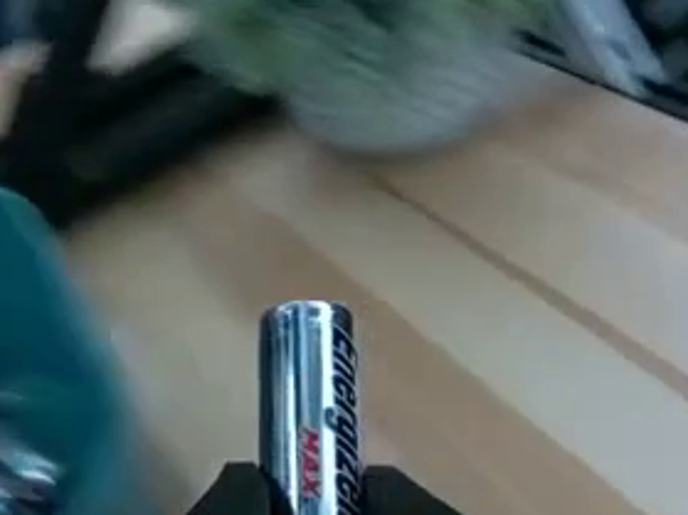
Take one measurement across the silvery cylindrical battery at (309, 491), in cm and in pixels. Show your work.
Physical span ≈ 1.1 cm
Opposite edges: (273, 492), (361, 490)
Span in pixels = √((361 - 273)² + (492 - 490)²) = 88 px
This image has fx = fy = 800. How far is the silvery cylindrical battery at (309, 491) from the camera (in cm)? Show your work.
Distance from the camera = focal length · physical span / span in pixels = 800 · 1.1 / 88 = 10.0 cm
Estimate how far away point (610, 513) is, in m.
0.209
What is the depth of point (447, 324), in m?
0.264
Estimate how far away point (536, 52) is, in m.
0.348
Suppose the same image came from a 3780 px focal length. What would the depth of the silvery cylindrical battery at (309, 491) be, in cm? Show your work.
Distance from the camera = focal length · physical span / span in pixels = 3780 · 1.1 / 88 = 47.2 cm
